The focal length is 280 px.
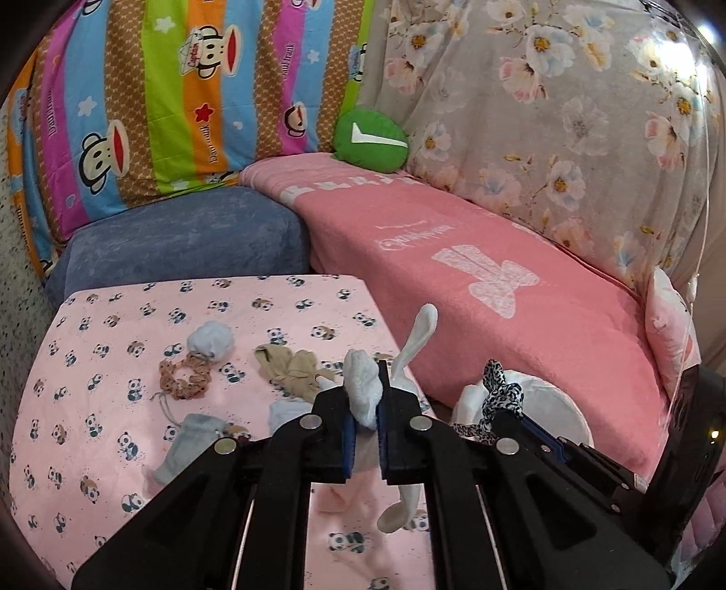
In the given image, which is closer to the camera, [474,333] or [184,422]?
[184,422]

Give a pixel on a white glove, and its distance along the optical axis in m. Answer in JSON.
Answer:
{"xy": [363, 393], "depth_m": 0.094}

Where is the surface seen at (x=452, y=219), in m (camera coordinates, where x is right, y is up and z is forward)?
(0.254, 0.239, 0.812)

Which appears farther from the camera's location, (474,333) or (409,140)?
(409,140)

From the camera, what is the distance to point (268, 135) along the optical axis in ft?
2.849

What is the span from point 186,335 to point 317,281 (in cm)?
25.6

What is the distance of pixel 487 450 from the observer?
68 millimetres

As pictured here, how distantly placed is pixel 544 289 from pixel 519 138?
0.598 meters

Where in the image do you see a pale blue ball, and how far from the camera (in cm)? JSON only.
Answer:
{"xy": [211, 341], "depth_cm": 30.1}

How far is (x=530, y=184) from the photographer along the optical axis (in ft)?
2.745

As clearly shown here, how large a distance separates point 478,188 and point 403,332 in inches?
29.98

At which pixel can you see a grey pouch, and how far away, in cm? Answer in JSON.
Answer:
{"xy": [186, 447], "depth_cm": 19.9}

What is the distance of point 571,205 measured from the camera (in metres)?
0.754

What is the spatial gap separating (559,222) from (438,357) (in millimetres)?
737

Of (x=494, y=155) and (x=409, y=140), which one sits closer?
(x=494, y=155)

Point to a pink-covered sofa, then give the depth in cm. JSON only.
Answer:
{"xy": [499, 295], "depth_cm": 51.3}

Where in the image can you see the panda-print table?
[114, 409]

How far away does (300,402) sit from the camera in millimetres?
278

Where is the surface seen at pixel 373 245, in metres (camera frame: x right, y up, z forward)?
(0.009, 0.112, 0.593)

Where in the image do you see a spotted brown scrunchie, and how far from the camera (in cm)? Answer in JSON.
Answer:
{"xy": [184, 375], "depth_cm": 29.7}

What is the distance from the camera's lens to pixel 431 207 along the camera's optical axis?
87.1cm

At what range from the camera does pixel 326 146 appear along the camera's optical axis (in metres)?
1.120

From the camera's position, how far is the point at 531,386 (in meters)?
0.392
